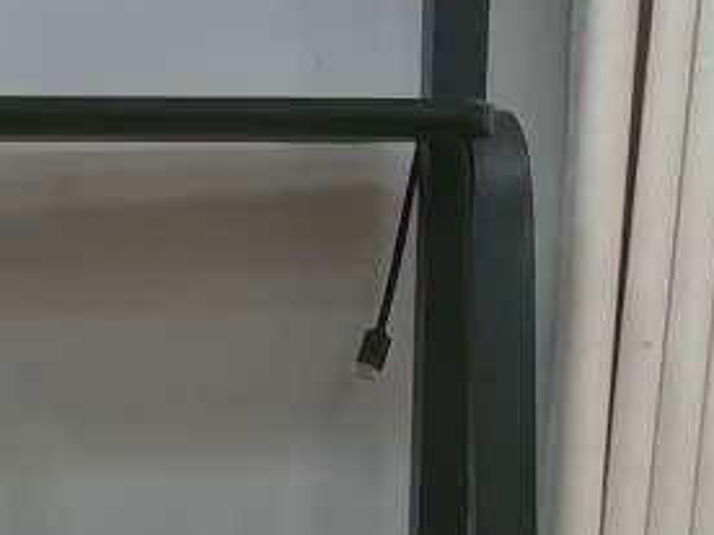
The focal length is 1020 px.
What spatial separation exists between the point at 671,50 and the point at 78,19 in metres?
0.449

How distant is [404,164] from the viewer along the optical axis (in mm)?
873

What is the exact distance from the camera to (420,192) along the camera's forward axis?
787 mm

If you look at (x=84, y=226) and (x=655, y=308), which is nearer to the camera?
(x=655, y=308)

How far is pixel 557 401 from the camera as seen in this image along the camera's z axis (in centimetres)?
78.2

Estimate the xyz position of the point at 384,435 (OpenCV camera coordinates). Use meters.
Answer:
(0.024, 0.152, 0.900)

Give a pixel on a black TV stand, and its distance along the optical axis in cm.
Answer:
(32, 120), 54.4 cm

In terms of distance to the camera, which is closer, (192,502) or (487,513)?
(487,513)

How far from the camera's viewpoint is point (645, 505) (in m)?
0.772

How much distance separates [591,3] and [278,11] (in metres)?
0.249

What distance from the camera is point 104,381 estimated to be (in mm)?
863

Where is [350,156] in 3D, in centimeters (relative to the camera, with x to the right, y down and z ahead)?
(-0.7, -8.9, 86.3)

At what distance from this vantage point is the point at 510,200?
635mm

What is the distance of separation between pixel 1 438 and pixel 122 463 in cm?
10.7

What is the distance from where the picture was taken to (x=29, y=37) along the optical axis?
0.824m

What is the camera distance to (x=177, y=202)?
33.57 inches

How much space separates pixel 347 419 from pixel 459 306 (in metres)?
0.187

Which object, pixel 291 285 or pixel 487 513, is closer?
pixel 487 513
